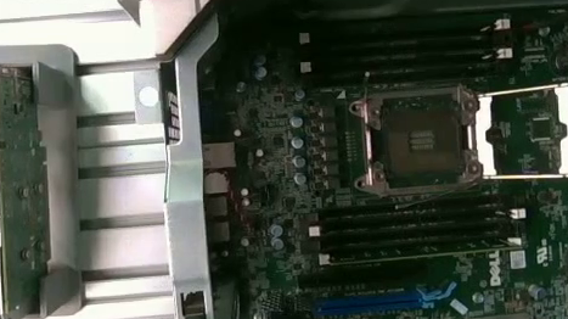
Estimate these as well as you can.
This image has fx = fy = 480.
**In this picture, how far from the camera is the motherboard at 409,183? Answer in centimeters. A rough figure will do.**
~35 cm.

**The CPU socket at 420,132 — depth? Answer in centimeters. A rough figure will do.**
~35 cm.

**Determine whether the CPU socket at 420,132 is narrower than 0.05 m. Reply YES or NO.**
NO.

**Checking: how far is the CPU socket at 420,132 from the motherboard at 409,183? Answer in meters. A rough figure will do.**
~0.04 m.

